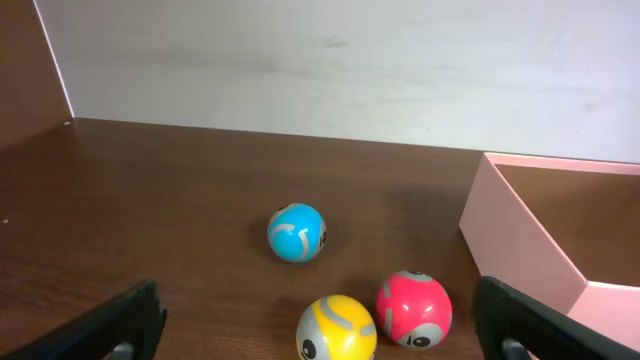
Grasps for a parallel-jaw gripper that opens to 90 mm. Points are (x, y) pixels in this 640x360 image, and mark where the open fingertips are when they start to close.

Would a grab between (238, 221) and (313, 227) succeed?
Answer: No

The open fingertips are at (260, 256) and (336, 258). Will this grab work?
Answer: No

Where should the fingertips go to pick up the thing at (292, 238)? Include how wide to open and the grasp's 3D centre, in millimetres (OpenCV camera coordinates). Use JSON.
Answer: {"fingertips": [[261, 238], [332, 237]], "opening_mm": 74, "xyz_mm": [-24, 59, 337]}

